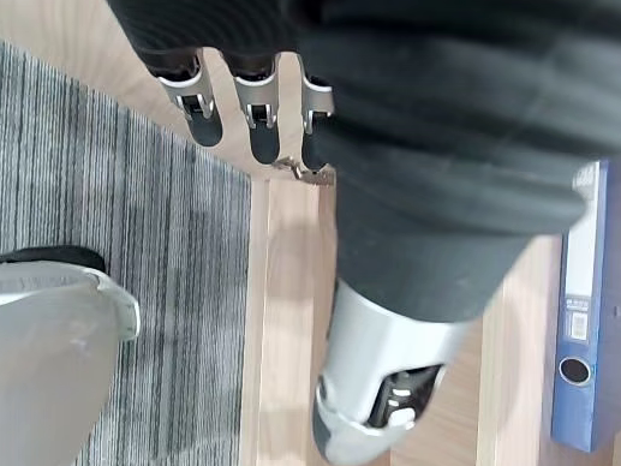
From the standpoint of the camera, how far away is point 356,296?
77 mm

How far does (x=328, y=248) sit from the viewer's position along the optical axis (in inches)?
27.68

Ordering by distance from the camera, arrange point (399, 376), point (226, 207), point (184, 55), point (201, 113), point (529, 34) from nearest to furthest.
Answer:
point (529, 34) < point (399, 376) < point (184, 55) < point (201, 113) < point (226, 207)

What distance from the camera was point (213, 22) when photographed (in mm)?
77

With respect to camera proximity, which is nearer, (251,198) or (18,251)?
(18,251)

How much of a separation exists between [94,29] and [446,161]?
17.04 inches

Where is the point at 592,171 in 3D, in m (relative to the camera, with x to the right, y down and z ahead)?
(0.270, -0.059, 0.382)

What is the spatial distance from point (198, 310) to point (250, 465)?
283mm

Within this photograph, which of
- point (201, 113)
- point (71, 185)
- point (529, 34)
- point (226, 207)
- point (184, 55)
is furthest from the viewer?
point (226, 207)

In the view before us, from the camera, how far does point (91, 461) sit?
0.517 meters

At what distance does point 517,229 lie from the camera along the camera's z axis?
0.205 ft

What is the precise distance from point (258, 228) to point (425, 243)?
592 millimetres

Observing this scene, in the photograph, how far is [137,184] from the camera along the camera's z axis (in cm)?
56.1

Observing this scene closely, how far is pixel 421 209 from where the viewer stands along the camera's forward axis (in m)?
0.062

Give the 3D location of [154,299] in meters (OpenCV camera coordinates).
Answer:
(-0.245, 0.104, 0.572)

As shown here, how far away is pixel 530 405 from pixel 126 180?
1.887ft

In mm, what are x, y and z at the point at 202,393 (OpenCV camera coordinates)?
(-185, 273, 619)

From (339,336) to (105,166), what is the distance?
55.6cm

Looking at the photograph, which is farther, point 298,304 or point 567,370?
point 298,304

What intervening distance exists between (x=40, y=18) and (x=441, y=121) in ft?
1.571

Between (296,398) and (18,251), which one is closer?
(18,251)

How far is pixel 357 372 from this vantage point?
0.082 m

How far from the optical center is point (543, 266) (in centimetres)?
38.7
